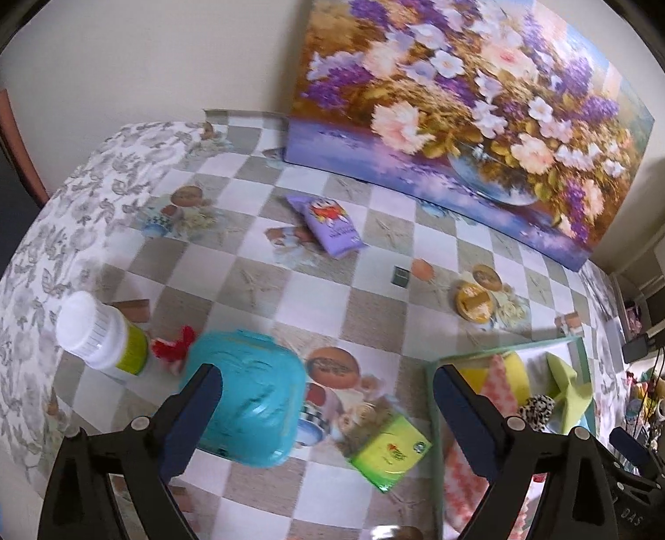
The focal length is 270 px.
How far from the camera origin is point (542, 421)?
175 millimetres

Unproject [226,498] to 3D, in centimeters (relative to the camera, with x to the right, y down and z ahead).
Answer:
(-9.4, 20.0, 16.1)

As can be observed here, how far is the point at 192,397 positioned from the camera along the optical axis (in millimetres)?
77

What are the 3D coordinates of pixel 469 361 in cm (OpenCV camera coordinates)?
(13.9, 8.9, 23.5)

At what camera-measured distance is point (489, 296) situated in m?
0.292

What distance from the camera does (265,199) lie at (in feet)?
1.123

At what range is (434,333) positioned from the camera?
0.905ft

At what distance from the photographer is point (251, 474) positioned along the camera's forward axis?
0.588 ft

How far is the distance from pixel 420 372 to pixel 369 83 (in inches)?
13.91

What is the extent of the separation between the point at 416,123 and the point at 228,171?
0.277m

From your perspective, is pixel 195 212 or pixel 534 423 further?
pixel 195 212

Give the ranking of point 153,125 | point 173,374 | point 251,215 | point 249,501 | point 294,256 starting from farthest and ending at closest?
point 153,125, point 251,215, point 294,256, point 173,374, point 249,501

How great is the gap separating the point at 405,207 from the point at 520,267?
20.8cm

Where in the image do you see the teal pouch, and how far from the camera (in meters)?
(250,397), 0.142 meters

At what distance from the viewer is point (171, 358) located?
0.667 feet

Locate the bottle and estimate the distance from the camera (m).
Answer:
(100, 340), 0.140 m

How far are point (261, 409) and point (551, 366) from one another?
0.365 metres

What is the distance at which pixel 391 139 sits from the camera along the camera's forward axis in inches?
13.23

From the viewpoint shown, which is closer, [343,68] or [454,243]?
[343,68]
